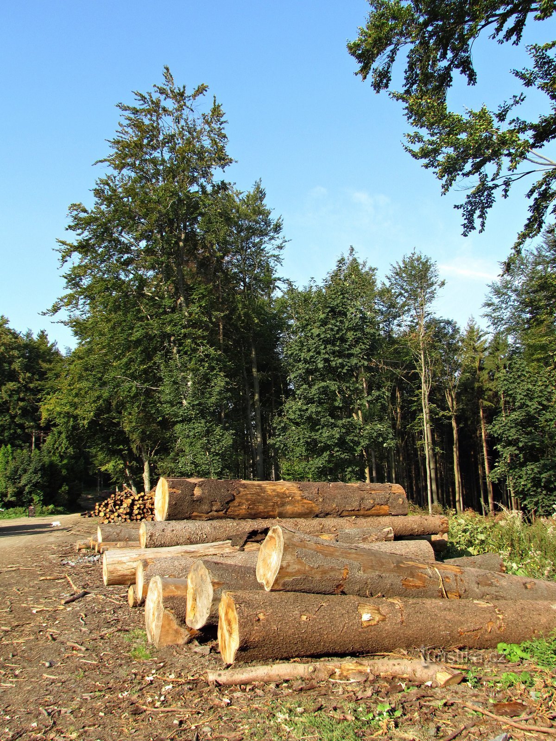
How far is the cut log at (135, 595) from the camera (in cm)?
694.1
